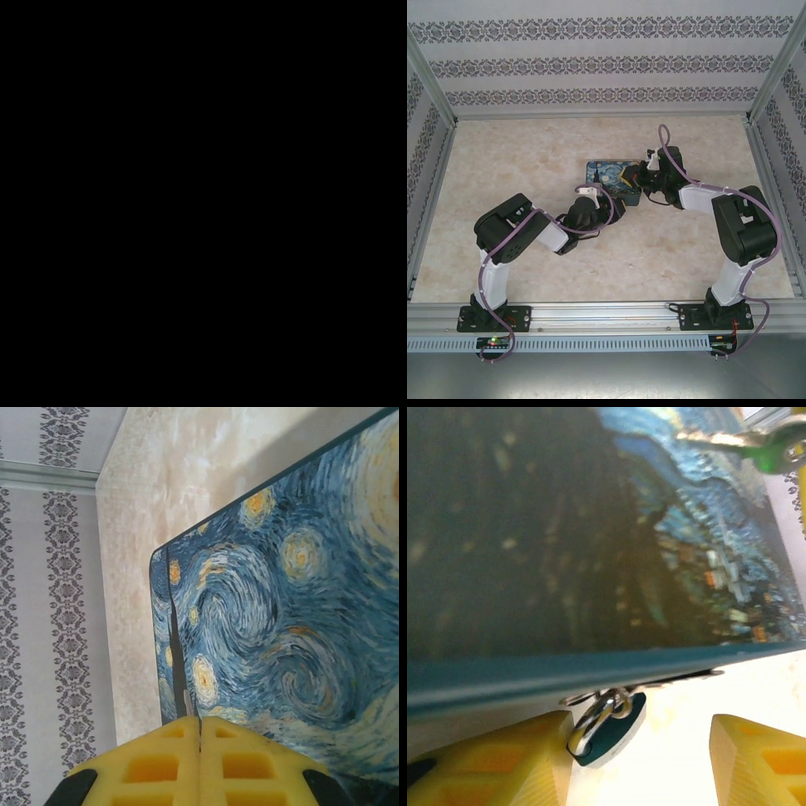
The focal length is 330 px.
Input: Give the straight-line distance between the padlock at column 621, row 734 and the tool tip. Use cm. Round it.
Output: I'd put it at 1 cm.
